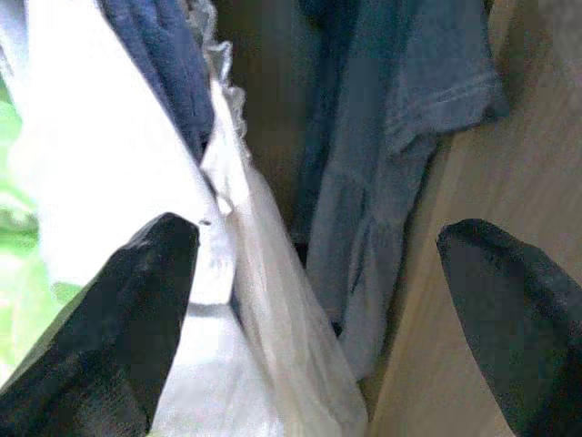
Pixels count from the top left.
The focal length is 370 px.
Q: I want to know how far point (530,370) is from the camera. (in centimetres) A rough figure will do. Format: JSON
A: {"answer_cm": 7}
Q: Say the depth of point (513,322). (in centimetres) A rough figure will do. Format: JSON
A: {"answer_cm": 7}
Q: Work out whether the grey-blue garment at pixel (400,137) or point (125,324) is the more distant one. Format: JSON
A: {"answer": "grey-blue garment at pixel (400,137)"}
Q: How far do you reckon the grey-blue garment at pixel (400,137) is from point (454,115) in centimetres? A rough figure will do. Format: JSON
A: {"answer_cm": 4}
